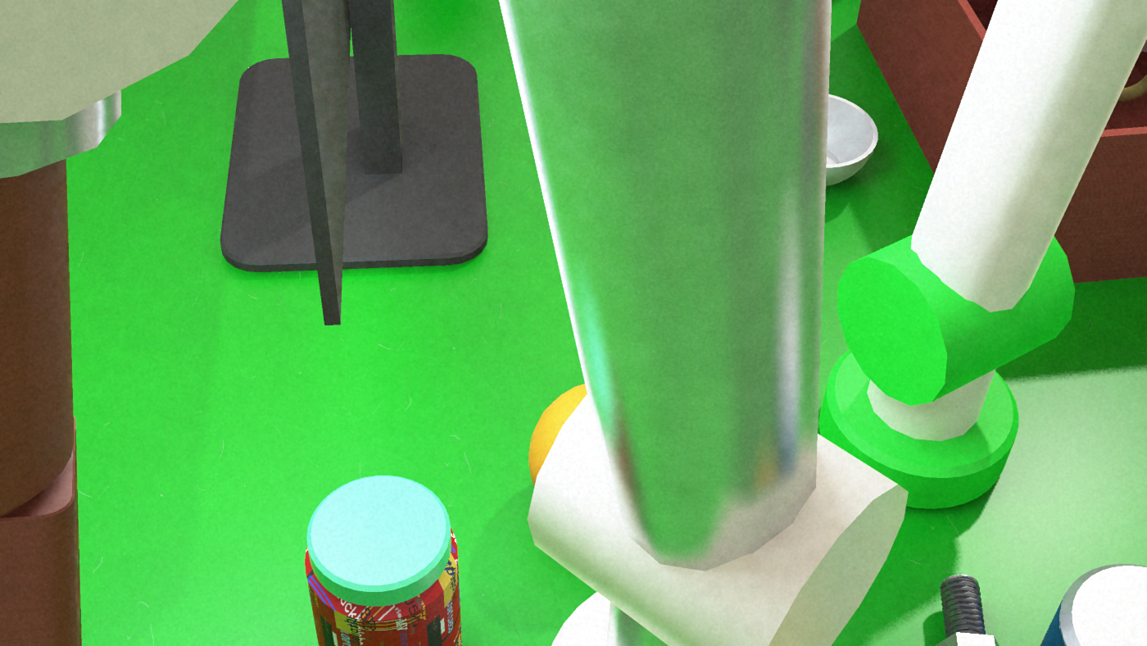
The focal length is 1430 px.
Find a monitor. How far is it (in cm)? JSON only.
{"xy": [388, 170], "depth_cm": 95.5}
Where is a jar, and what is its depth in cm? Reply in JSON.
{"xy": [383, 566], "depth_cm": 61.9}
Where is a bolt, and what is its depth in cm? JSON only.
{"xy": [963, 613], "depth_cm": 71.2}
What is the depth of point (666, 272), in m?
0.37
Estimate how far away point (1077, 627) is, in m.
0.61
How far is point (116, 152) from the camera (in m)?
0.98
